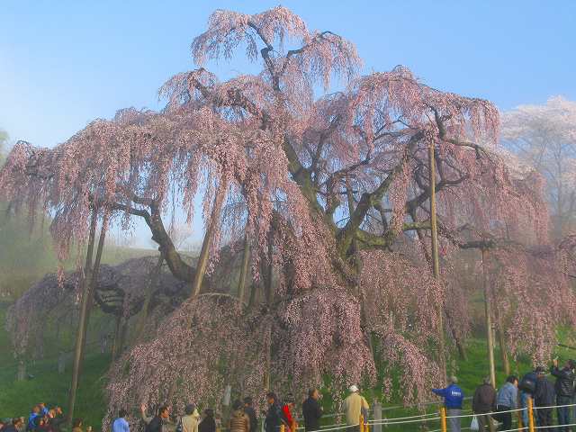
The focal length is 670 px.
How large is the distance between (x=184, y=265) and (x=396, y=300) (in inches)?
248

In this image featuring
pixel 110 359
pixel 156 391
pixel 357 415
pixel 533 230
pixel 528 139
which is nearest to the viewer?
pixel 357 415

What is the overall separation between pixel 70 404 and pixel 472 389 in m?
11.2

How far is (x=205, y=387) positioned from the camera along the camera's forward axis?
14.7 meters

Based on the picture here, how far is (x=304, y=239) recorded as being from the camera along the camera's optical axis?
1650 cm

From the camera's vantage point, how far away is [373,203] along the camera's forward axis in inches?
778

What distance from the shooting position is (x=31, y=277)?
39094mm

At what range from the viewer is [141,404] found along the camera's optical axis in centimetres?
1325

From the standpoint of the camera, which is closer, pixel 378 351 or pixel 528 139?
pixel 378 351

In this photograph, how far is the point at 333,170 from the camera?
73.5 ft

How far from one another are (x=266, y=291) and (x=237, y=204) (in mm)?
2746

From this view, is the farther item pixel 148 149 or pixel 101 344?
pixel 101 344

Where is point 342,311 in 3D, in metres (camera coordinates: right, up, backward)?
(1.24, -2.19, -15.30)

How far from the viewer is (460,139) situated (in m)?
20.8

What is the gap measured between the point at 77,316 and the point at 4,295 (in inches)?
762

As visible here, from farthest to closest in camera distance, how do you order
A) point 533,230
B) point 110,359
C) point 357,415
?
1. point 110,359
2. point 533,230
3. point 357,415

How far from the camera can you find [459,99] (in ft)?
62.1

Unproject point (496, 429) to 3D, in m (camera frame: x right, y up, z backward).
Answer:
(4.10, -4.21, -13.21)

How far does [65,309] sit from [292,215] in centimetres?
1118

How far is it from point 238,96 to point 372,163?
5.57 m

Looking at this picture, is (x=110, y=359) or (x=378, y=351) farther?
(x=110, y=359)

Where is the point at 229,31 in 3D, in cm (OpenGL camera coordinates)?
(-178, 564, -2056)

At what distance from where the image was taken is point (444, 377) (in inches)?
624
